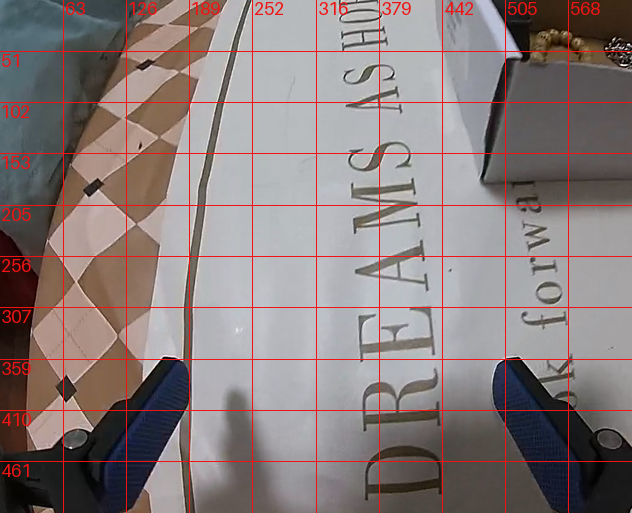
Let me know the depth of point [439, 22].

Roughly 17.2 centimetres.

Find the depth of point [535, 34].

It's about 17.3 centimetres away.

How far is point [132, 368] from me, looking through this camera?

15.3 centimetres or so.

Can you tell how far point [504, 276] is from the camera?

About 13.2 centimetres.

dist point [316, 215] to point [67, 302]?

Somewhere around 14.9 centimetres.

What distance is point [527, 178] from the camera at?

It's roughly 14.0 centimetres from the lens.

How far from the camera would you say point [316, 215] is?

Close to 16.0 centimetres.

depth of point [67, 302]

Approximately 17.7 centimetres.

